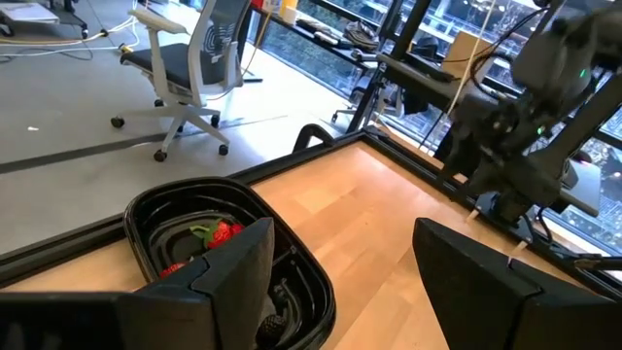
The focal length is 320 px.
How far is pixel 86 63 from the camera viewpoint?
2.399 meters

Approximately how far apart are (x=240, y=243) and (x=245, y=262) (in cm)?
1.1

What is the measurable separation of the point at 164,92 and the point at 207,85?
227 mm

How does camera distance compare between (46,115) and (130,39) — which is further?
(130,39)

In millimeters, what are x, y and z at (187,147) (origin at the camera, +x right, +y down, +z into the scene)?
(-806, -197, 1995)

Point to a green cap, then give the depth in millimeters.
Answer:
[208, 233], 361 millimeters

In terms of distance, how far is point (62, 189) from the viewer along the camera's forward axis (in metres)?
1.415

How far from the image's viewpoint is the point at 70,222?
1288mm

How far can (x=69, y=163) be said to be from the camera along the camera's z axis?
5.095 ft

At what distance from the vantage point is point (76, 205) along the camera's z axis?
1365 mm

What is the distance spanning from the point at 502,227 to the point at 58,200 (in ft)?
5.443

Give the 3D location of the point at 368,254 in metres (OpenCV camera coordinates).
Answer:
(0.081, 0.111, 0.462)

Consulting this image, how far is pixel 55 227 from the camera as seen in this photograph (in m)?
1.245

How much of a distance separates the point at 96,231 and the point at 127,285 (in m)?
0.068

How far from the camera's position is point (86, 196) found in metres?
1.422

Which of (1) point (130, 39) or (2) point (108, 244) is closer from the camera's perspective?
(2) point (108, 244)

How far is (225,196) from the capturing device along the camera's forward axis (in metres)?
0.392

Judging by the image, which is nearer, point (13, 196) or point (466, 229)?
point (466, 229)
